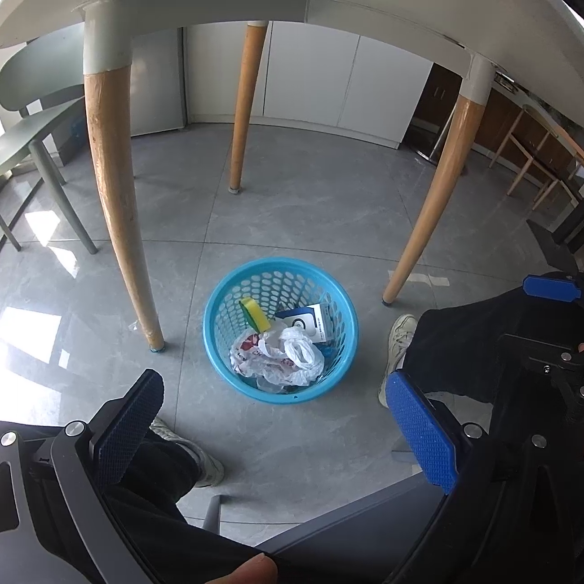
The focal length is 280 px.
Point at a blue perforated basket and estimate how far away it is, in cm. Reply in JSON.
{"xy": [220, 310], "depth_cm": 48.7}
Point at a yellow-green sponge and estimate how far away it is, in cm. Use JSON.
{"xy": [254, 313], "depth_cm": 47.4}
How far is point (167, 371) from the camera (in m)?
0.628
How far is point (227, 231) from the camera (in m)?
0.861
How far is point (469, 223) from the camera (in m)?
1.071
